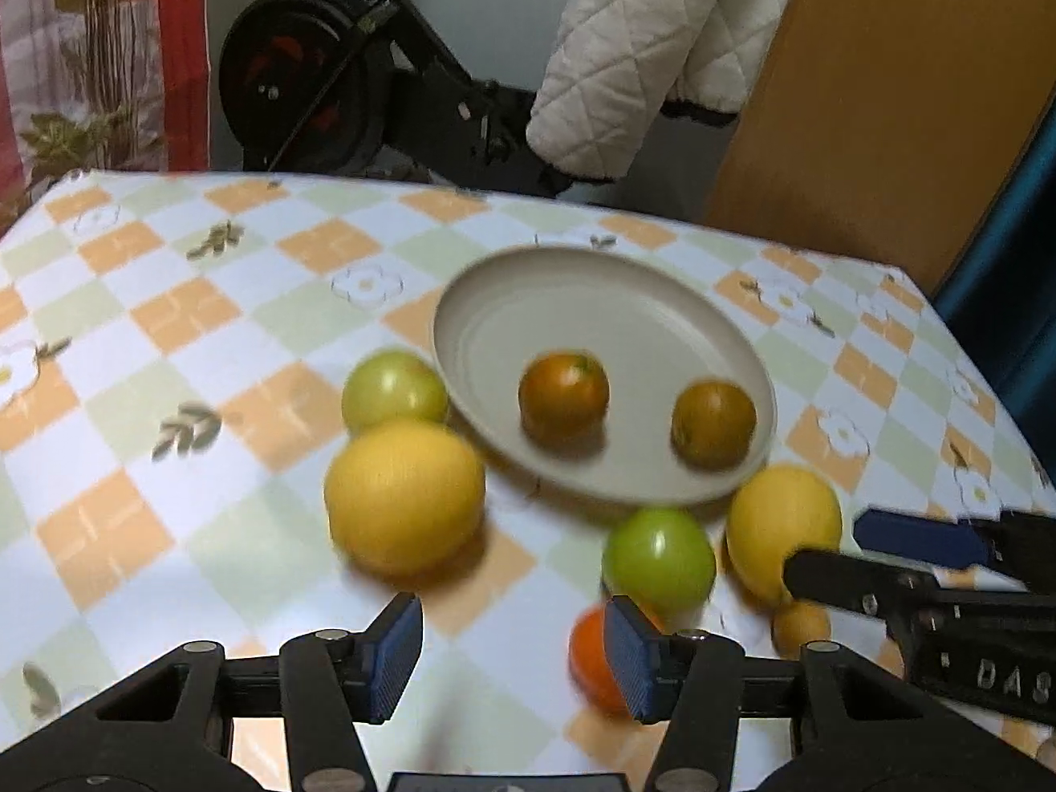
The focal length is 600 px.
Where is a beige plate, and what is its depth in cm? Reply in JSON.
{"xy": [492, 309], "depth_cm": 34.6}
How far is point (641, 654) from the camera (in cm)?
11.2
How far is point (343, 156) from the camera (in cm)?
112.5
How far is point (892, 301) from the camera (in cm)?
51.1
